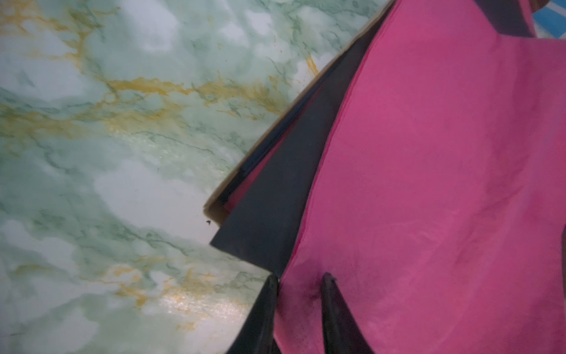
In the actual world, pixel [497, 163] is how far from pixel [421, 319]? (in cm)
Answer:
Approx. 11.5 centimetres
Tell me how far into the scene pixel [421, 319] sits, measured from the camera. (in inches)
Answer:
Approx. 5.0 inches
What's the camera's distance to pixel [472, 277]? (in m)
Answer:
Approx. 0.134 metres
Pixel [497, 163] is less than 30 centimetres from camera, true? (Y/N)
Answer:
Y
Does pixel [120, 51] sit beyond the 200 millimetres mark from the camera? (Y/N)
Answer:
N
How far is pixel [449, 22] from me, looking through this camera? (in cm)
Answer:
Approx. 13.4 centimetres
